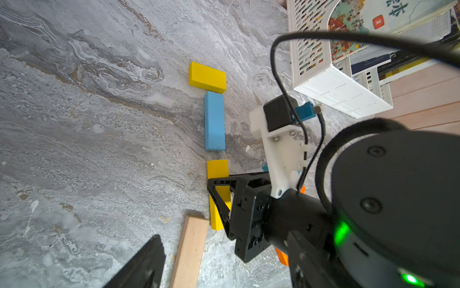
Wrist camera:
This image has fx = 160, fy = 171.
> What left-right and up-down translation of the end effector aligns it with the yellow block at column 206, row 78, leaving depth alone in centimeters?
left: 3.0, up: 6.4
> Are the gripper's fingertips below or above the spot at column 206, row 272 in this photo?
above
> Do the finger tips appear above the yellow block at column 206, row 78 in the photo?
no
